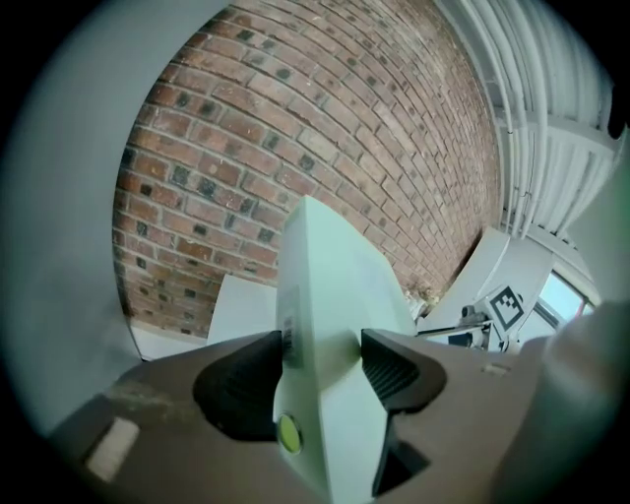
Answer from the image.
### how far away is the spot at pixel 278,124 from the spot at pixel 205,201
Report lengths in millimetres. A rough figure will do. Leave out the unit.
265

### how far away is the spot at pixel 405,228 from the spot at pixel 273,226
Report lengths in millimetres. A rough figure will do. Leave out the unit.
559

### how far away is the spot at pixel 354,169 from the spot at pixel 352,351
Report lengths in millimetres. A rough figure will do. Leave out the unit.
467

